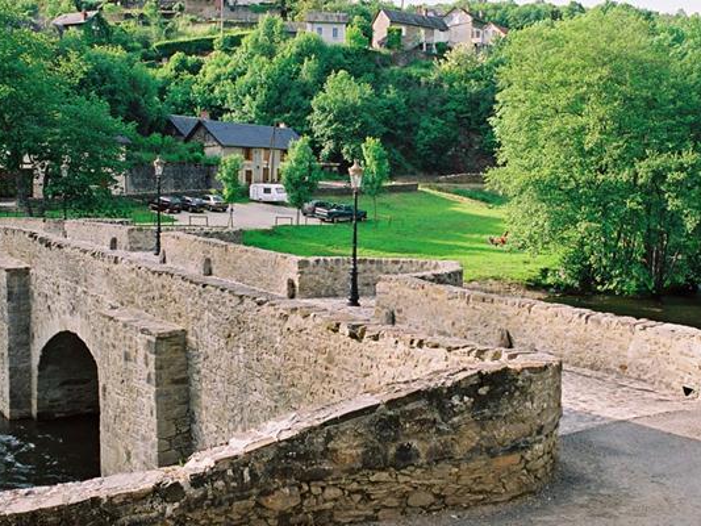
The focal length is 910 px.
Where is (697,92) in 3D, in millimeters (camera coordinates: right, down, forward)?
(13926, -6831, 36344)

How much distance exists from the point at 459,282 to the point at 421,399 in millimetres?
12045

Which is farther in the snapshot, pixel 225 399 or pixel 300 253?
pixel 300 253

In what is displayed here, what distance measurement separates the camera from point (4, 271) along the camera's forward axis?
21000mm

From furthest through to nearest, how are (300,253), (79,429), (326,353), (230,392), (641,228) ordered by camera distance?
(300,253), (641,228), (79,429), (230,392), (326,353)

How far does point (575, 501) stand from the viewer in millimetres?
7650

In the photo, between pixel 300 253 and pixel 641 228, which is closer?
pixel 641 228

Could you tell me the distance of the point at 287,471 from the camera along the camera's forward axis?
22.3ft

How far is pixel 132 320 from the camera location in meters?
14.2

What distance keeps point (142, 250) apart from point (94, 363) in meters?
7.91

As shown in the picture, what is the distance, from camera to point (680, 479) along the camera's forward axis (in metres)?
8.32

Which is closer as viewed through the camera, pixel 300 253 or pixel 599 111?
pixel 599 111

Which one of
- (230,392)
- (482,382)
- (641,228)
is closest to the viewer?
(482,382)

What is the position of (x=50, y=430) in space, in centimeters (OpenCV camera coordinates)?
(-671, 376, 2063)

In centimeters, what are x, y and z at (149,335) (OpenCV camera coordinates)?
(-292, 106, 1334)

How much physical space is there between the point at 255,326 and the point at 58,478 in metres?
8.20

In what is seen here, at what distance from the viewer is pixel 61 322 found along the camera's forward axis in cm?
1905

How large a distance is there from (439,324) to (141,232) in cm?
1612

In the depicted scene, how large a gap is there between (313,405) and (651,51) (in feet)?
102

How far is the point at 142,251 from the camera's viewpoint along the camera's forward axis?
28940 millimetres

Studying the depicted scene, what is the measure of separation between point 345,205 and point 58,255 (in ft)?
122

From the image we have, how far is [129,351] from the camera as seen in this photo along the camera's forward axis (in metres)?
14.1

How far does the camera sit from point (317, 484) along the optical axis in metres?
6.91
